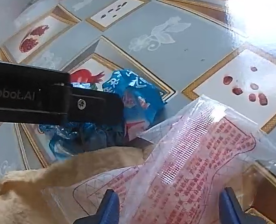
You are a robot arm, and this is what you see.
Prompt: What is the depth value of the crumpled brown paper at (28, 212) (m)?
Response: 0.127

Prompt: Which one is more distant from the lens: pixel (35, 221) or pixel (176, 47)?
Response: pixel (176, 47)

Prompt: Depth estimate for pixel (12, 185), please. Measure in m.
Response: 0.135

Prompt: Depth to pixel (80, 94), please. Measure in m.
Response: 0.128

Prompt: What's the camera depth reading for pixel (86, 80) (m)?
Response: 0.238

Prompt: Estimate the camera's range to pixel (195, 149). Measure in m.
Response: 0.113

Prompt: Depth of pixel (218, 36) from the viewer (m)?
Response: 0.199

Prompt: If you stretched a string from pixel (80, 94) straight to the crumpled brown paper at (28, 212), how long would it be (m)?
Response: 0.072

